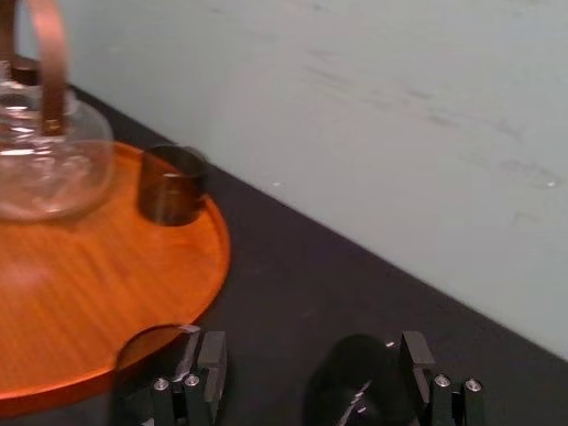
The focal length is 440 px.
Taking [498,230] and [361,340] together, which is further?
[498,230]

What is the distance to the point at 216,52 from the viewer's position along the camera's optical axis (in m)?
0.530

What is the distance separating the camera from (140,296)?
347 mm

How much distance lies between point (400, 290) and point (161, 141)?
366mm

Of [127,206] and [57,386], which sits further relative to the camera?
[127,206]

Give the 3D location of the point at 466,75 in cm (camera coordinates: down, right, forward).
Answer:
(-13.0, 17.3, 40.3)

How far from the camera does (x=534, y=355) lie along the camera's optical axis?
1.385 feet

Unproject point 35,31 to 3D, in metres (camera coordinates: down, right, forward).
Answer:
(-0.128, -0.174, 0.309)

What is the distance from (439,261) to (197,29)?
39.9 cm

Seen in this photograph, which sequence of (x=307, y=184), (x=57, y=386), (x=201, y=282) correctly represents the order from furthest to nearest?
(x=307, y=184) → (x=201, y=282) → (x=57, y=386)

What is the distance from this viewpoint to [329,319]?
1.269ft

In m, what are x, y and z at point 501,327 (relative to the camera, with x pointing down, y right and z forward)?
(0.121, 0.229, 0.445)

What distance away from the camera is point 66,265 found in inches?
13.86

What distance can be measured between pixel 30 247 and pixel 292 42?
32.9 cm

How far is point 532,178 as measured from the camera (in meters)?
0.405

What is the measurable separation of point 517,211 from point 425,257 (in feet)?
0.357

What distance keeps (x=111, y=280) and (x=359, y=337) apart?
201 millimetres

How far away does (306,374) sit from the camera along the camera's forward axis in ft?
1.080

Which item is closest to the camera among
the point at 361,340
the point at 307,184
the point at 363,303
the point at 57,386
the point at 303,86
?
the point at 57,386

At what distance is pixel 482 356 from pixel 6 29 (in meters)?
0.524

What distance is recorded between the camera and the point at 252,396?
0.300m

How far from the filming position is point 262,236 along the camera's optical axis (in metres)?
0.466

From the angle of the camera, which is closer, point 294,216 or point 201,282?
point 201,282
